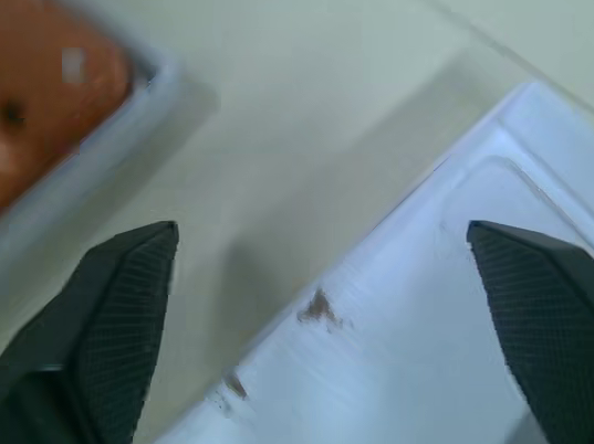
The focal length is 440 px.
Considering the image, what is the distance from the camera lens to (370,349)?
0.137 metres

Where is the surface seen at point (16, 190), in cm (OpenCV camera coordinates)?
(-7.4, -0.8, 11.3)

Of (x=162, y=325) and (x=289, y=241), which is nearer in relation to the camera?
(x=162, y=325)

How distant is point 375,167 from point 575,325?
10.6 cm

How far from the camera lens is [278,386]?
0.423ft

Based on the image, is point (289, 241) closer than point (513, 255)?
No

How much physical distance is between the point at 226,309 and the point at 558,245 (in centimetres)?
9.3

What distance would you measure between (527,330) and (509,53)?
16.6 cm

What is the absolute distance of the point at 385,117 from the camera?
0.175 meters

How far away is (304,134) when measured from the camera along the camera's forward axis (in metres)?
0.164

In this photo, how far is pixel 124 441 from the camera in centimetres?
6.9

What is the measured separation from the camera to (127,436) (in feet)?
0.230

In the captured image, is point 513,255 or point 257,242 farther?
point 257,242

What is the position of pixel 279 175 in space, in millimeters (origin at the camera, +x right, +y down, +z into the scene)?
(-6, -17, 156)

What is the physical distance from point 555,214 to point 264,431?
13.2 centimetres

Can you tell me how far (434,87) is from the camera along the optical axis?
0.607 ft

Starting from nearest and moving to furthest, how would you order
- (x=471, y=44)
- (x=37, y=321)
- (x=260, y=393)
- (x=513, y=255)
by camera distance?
(x=37, y=321) → (x=513, y=255) → (x=260, y=393) → (x=471, y=44)

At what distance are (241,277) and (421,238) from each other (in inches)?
2.52

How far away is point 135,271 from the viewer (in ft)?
0.247

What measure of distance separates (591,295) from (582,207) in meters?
0.127

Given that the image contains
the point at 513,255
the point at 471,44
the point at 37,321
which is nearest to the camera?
the point at 37,321

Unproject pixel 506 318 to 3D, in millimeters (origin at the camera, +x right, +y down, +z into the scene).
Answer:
(42, 19, 89)

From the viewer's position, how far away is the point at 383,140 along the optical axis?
6.72 inches
